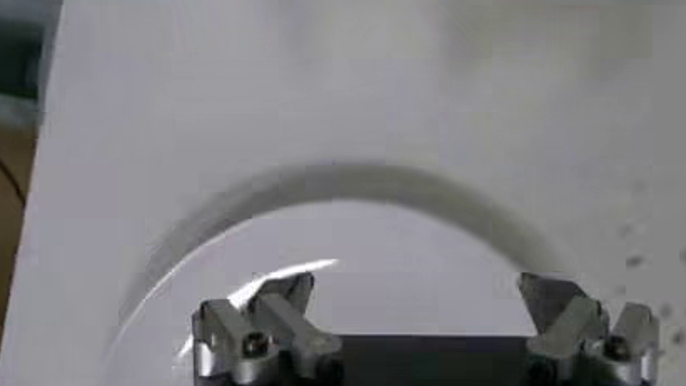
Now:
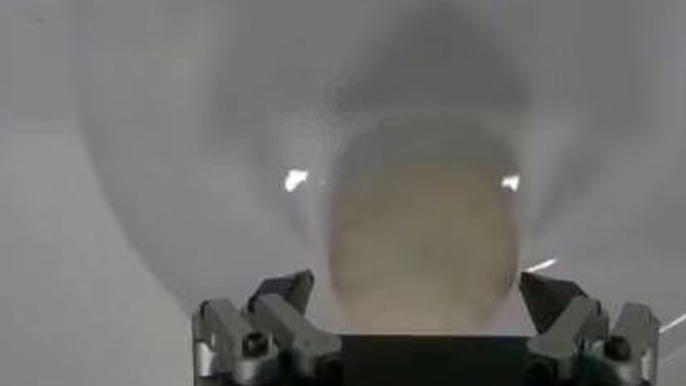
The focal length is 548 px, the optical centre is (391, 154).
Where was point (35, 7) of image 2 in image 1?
[74, 358]
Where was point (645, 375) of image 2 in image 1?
on the gripper
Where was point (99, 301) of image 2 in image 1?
out of view
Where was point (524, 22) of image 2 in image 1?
out of view
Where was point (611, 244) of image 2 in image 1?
out of view
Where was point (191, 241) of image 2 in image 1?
out of view
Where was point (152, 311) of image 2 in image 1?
out of view
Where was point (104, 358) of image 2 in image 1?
out of view
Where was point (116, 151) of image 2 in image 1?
out of view
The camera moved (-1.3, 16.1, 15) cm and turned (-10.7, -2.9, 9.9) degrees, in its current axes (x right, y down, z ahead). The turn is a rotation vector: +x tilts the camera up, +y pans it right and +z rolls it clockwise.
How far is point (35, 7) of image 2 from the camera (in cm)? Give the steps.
Match in image 1: (74, 358)
Lens distortion: small
Without the rotation = (74, 358) rotated by (10.7, 2.9, -9.9) degrees = (154, 289)
Parallax in y = 289 - 7 = 282 px
Pixels from centre = 289 - 154 = 135 px
Depth = (focal length × move down - pixels from centre × move ahead) / parallax = (548 × 16.1 - 135 × 15) / 282 = (8822.8 - 2025) / 282 = 6797.8 / 282 = 24.1 cm
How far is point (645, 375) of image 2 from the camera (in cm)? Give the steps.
Match in image 1: it moves with the camera, so can't triangulate
Depth by eye ≈ 15.0 cm
